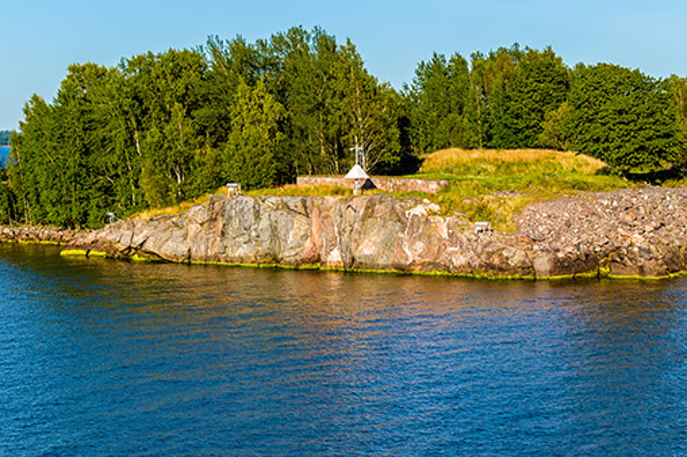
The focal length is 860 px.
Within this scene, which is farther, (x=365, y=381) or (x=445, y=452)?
(x=365, y=381)

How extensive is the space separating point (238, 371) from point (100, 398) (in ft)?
31.2

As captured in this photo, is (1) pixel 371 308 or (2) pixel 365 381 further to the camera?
(1) pixel 371 308

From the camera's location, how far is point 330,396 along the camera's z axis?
54103 millimetres

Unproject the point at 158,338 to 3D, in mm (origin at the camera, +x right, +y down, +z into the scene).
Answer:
(-14934, 8945, 69931)

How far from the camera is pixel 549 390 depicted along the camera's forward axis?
5415cm

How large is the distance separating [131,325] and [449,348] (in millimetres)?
28550

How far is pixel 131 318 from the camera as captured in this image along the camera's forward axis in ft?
255

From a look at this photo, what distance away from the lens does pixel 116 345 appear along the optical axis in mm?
68337

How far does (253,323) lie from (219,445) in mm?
27288

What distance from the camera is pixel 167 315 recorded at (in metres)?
78.6

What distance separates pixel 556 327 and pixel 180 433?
3326 centimetres

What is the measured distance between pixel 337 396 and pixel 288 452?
8842 mm

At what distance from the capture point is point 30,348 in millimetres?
68157

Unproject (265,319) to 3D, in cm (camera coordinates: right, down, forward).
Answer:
(-677, 798, 7516)

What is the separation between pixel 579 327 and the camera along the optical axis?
68.6 meters

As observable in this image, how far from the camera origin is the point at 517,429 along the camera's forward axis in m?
48.0

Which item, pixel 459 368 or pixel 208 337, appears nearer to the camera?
pixel 459 368

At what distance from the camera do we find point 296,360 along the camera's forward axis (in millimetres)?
62377

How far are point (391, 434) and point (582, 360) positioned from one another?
61.0 ft

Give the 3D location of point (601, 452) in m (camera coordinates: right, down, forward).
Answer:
(13.46, 11.71, 44.93)

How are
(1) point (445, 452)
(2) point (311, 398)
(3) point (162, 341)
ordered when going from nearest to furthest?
(1) point (445, 452)
(2) point (311, 398)
(3) point (162, 341)

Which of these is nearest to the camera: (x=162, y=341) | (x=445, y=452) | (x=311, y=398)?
(x=445, y=452)
